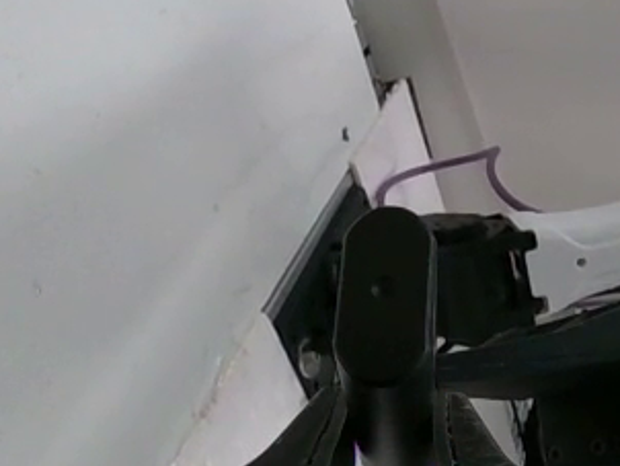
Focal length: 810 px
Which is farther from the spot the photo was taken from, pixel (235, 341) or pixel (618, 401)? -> pixel (235, 341)
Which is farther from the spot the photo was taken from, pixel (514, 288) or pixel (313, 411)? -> pixel (514, 288)
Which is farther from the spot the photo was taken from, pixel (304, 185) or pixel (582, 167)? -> pixel (582, 167)
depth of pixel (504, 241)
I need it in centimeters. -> 50.8
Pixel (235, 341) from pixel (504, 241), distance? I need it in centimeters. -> 18.0
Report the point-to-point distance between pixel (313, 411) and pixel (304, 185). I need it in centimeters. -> 46.9
